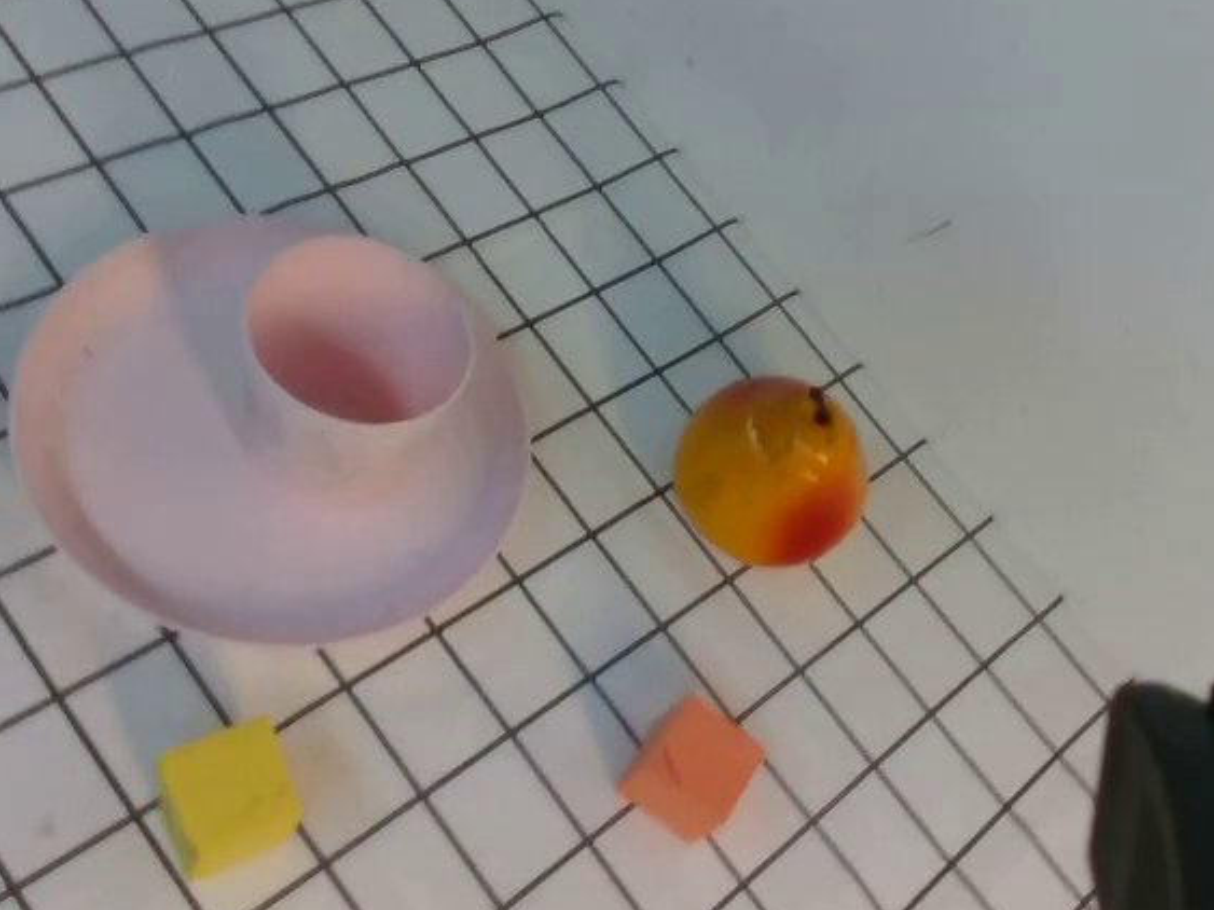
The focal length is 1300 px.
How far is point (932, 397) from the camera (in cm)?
61.2
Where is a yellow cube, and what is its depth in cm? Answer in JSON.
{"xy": [231, 805], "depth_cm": 41.9}
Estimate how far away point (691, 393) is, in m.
0.604
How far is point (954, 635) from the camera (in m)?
0.586
